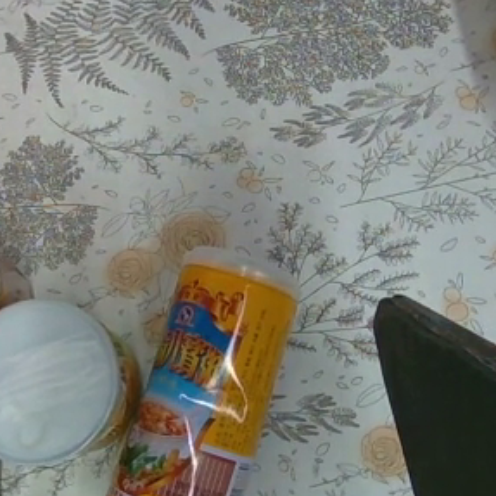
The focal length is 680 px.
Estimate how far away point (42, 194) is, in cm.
42.7
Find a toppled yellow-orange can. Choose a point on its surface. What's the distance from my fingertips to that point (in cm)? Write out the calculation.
Where the fingertips would meet: at (184, 310), depth ~ 14.9 cm
Toppled yellow-orange can: at (199, 410), depth ~ 32.2 cm
Ahead = object depth - fingertip depth = 32.2 - 14.9 = 17.3 cm
Right of the fingertips ~ 0.6 cm
Down from the fingertips ~ 6.9 cm
Straight-line distance = sqrt(ahead**2 + right**2 + down**2) = sqrt(17.3**2 + 0.6**2 + 6.9**2) = 18.6 cm
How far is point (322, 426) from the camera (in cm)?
37.5
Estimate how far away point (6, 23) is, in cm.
46.4
